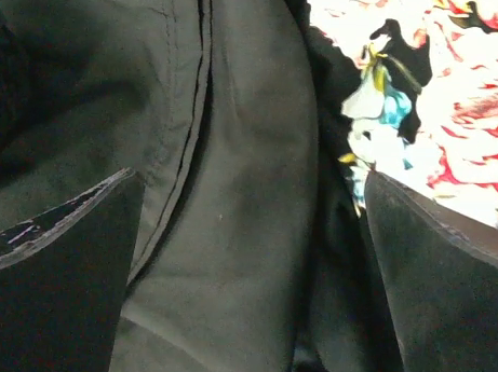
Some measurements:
Input: How far is the floral garment located at (448, 47) from where the fingertips are?
A) 0.140 m
B) 0.084 m
Output: B)
